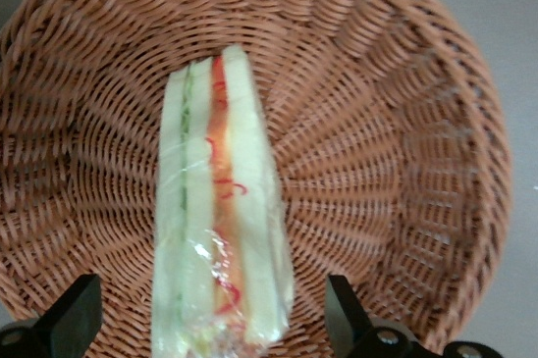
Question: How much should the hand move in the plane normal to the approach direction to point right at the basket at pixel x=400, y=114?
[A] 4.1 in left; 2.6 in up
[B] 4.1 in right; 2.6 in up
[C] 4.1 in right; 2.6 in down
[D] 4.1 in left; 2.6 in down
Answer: B

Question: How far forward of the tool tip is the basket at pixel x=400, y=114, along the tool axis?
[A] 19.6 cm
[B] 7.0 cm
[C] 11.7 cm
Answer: B

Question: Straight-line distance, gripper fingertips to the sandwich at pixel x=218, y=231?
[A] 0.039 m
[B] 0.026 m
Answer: B

